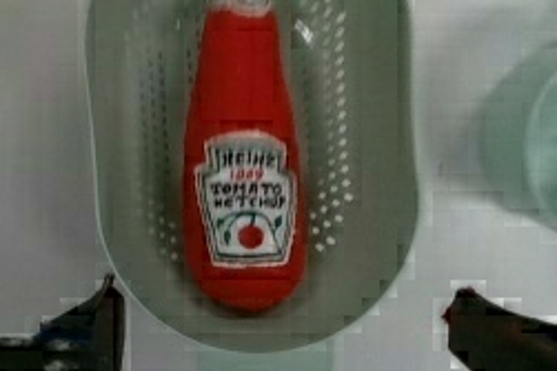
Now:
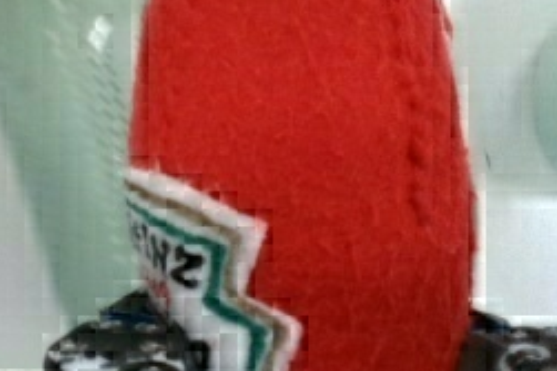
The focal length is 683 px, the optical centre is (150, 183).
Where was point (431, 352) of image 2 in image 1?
moved
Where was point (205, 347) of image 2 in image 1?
moved
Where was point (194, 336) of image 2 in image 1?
moved
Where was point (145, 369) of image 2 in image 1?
on the gripper
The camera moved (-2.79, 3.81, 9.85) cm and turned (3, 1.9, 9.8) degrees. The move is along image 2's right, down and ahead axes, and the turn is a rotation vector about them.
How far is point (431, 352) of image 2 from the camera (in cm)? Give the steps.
Match in image 1: it moved, so can't triangulate
Estimated depth ≈ 12.9 cm
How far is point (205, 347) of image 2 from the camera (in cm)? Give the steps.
Match in image 1: it moved, so can't triangulate
Estimated depth ≈ 12.0 cm
